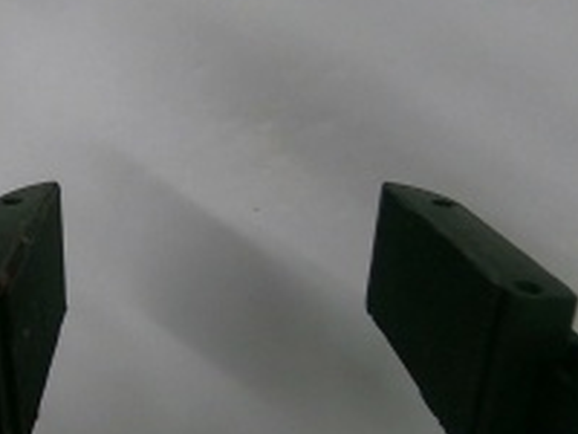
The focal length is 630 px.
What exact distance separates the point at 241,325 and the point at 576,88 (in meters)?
0.085

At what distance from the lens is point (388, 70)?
0.139 m

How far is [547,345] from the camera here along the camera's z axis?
0.075 metres

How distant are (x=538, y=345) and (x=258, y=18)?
0.090m

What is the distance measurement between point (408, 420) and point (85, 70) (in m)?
0.099

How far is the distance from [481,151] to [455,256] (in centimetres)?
6.3

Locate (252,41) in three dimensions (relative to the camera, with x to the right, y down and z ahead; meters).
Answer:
(-0.008, -0.038, 0.136)

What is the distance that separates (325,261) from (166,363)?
3.9 cm

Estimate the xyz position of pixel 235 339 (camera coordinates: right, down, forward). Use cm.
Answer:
(-1.1, 2.5, 13.1)

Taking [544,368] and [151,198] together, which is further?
[151,198]

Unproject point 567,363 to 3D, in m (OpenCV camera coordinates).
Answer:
(0.030, 0.016, 0.076)

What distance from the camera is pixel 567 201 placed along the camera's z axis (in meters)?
0.141

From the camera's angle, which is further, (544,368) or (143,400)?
(143,400)

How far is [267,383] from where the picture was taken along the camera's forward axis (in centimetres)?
13.1

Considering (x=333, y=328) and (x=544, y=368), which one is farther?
(x=333, y=328)

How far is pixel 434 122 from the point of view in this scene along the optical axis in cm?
13.9

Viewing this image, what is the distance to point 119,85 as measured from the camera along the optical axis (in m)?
0.132

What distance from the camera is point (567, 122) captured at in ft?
0.467

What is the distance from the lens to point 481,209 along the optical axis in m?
0.139

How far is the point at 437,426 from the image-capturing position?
134 millimetres

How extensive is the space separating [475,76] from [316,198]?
42 millimetres
